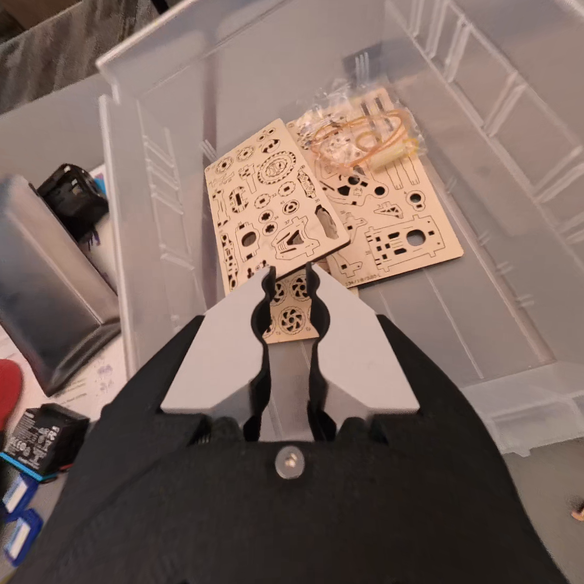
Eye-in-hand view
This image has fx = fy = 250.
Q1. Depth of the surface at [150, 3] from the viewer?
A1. In camera coordinates, the surface at [150, 3] has a depth of 160.2cm.

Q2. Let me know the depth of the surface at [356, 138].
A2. In camera coordinates, the surface at [356, 138] has a depth of 20.2cm.

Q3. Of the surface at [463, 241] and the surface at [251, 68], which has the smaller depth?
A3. The nearer to the camera, of the surface at [463, 241] and the surface at [251, 68], is the surface at [463, 241].

